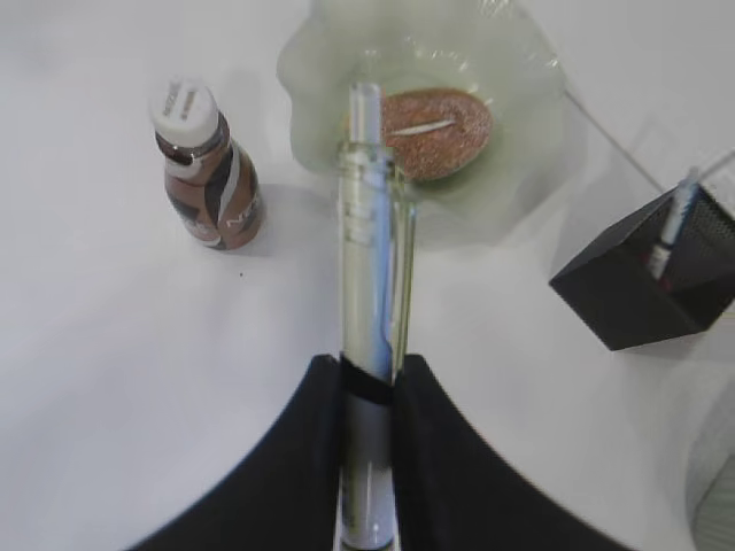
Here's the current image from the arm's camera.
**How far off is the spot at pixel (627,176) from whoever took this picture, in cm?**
About 48.3 centimeters.

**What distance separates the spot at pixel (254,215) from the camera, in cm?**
About 39.2 centimeters.

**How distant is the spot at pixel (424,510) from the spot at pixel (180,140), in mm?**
About 253 millimeters.

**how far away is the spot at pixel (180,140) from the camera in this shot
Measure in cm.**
About 28.7 centimeters.

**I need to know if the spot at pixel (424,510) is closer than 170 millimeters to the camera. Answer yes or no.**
Yes.

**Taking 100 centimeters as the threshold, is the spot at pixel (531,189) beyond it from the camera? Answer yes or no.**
No.

